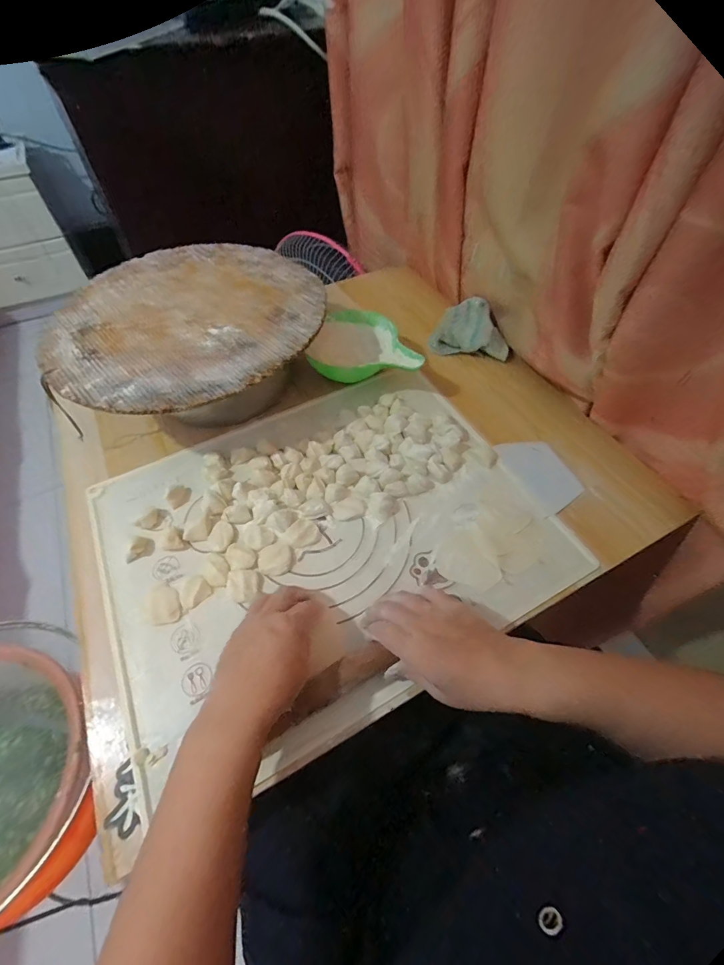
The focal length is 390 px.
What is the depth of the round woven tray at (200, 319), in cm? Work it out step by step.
Opposite edges: (43, 376), (322, 282)
True size ≈ 39.3 cm
Size in pixels = √((322 - 43)² + (376 - 282)²) = 294 px
Depth = focal length · true size / size in pixels = 390 · 39.3 / 294 = 52.1 cm
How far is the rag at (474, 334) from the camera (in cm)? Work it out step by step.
Opposite edges: (428, 344), (507, 344)
True size ≈ 13.3 cm
Size in pixels = 507 - 428 = 79 px
Depth = focal length · true size / size in pixels = 390 · 13.3 / 79 = 65.7 cm
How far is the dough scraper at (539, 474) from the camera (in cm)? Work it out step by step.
Opposite edges: (500, 445), (557, 514)
True size ≈ 11.9 cm
Size in pixels = √((557 - 500)² + (514 - 445)²) = 89 px
Depth = focal length · true size / size in pixels = 390 · 11.9 / 89 = 52.1 cm
